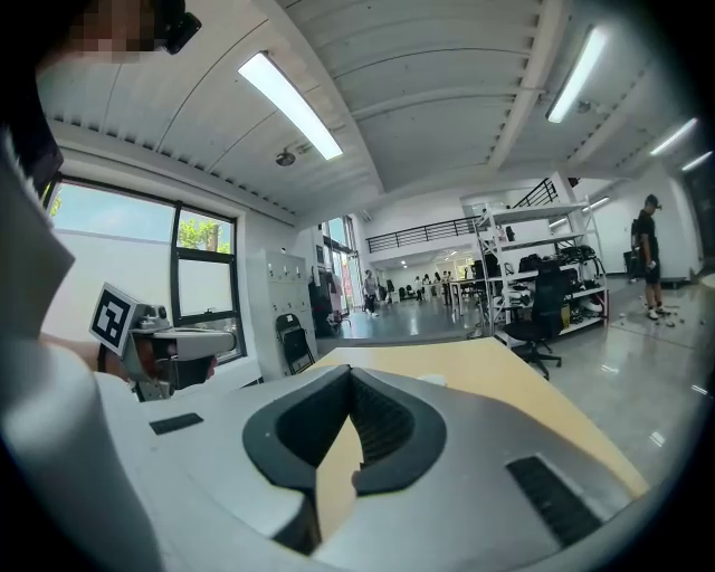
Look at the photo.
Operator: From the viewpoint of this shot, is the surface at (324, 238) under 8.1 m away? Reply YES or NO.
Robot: YES
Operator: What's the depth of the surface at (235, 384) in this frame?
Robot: I'd estimate 1.70 m.
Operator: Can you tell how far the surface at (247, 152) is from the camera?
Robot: 1.39 m, roughly.
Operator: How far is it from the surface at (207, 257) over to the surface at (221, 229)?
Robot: approx 0.52 m
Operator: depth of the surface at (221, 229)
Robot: That's 2.07 m.
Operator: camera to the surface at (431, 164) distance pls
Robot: It's about 2.06 m away.
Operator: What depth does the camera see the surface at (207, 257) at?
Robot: That's 1.82 m.
